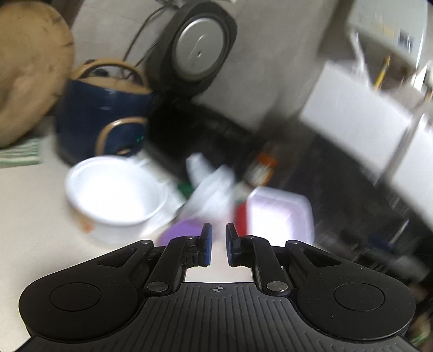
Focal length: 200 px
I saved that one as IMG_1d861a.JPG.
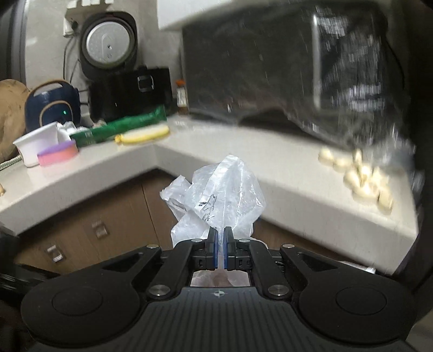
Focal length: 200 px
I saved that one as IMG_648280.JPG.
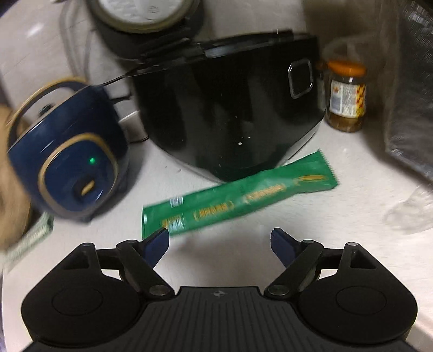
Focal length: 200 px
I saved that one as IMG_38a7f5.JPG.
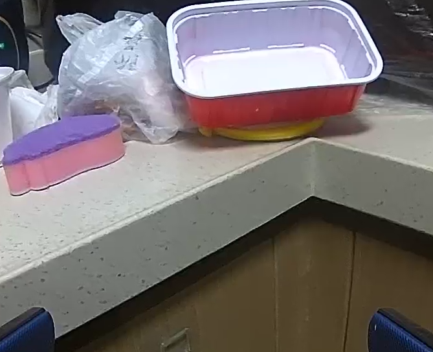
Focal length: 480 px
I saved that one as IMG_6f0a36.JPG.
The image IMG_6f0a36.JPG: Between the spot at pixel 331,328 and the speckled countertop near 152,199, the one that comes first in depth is the speckled countertop near 152,199.
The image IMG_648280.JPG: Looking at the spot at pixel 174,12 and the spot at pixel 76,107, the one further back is the spot at pixel 76,107.
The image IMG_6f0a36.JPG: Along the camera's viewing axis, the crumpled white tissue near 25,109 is 0.507 meters out.
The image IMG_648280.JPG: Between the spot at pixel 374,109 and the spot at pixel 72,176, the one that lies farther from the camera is the spot at pixel 72,176.
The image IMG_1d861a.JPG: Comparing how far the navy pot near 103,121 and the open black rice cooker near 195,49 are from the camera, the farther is the open black rice cooker.
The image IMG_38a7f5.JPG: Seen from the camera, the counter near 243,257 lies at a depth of 0.193 meters.
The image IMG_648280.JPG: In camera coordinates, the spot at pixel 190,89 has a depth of 0.487 meters.
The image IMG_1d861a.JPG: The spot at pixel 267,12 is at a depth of 0.580 meters.
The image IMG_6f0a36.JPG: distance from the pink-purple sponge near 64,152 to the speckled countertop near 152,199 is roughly 0.093 meters
